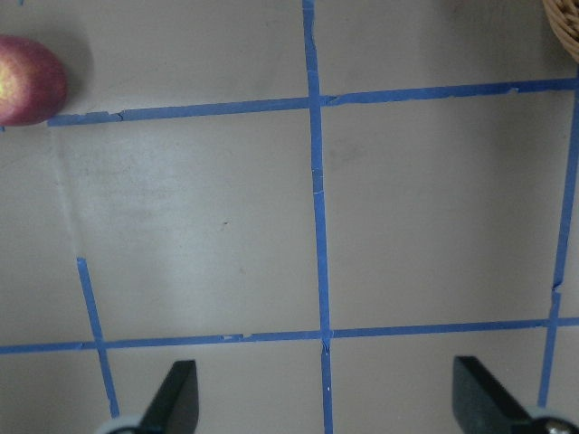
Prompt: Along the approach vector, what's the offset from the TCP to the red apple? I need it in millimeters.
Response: 185

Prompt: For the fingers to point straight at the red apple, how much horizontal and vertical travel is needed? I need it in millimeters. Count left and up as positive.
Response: (+215, +148)

